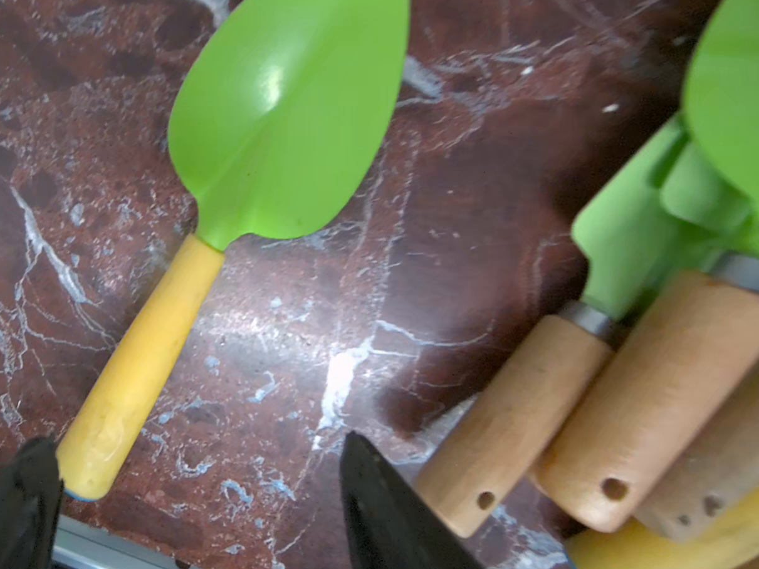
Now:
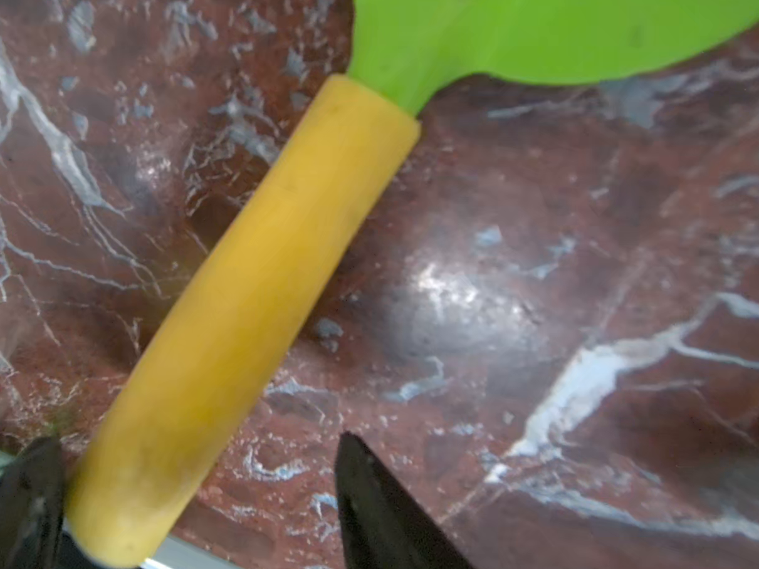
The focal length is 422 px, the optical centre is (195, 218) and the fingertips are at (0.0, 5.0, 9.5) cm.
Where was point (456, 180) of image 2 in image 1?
[255, 277]
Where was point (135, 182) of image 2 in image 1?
[104, 287]
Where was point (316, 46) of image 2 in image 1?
[185, 221]
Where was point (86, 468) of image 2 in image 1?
[66, 435]
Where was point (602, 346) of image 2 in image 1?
[340, 353]
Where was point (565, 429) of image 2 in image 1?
[340, 406]
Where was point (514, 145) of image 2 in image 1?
[275, 260]
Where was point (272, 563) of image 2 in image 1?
[204, 551]
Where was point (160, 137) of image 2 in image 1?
[117, 264]
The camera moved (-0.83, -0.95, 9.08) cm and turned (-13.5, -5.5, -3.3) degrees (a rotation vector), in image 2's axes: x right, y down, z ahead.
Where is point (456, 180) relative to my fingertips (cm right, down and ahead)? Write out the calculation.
Same point in image 1: (255, 277)
Lens distortion: small
Corrected for the turn = (255, 277) rotated by (13.5, 5.5, 3.3) degrees = (296, 182)
Disparity in x = 296 - 456 = -160 px
Pixels from centre = 296 - 195 = 101 px
Depth = (focal length * move right - pixels from centre * move ahead) / disparity = (422 * (-0.83) - 101 * 9.08) / (-160) = (-350.26 - 917.08) / (-160) = -1267.34 / (-160) = 7.9 cm
Right of the camera = (x - centre x) * depth / focal length = (456 - 195) * 7.9 / 422 = 4.9 cm
Down from the camera = (y - centre y) * depth / focal length = (180 - 218) * 7.9 / 422 = -0.7 cm
Offset = (right, down, depth) - fingertips = (4.9, -0.7, 7.9) - (0.0, 5.0, 9.5) = (4.9, -5.7, -1.6) cm
Between the fingers? no
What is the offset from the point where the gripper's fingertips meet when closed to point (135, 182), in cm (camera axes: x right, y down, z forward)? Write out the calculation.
Same point in image 1: (104, 287)
Lens distortion: small, but non-square pixels can throw off triangulation
Depth: about 9.7 cm
Right of the camera = (x - centre x) * depth / focal length = (135 - 195) * 9.7 / 422 = -1.4 cm
Down from the camera = (y - centre y) * depth / focal length = (182 - 218) * 9.7 / 422 = -0.8 cm
Offset = (right, down, depth) - fingertips = (-1.4, -0.8, 9.7) - (0.0, 5.0, 9.5) = (-1.4, -5.8, 0.2) cm
Between the fingers? no
